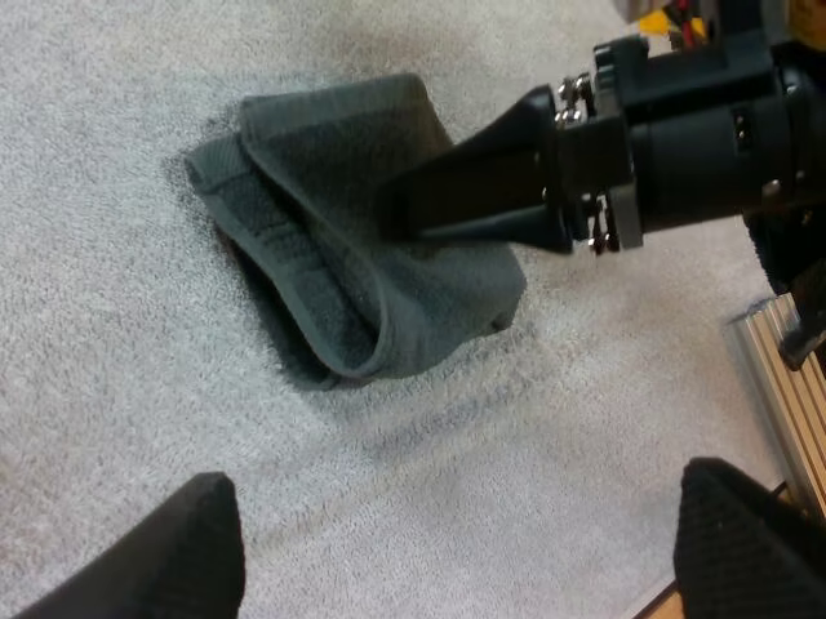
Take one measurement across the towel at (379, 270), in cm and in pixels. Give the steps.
Real size ≈ 14.0 cm
Edge pixels: (286, 95), (430, 367)
Size in pixels = √((430 - 286)² + (367 - 95)²) = 308 px
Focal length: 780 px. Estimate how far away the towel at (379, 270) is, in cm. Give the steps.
Depth = focal length · real size / size in pixels = 780 · 14.0 / 308 = 35.5 cm
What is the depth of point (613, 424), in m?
0.487
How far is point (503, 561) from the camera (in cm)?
41.1
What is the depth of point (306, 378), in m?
0.370
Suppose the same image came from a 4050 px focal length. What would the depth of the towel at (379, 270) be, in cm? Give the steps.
Depth = focal length · real size / size in pixels = 4050 · 14.0 / 308 = 184.1 cm
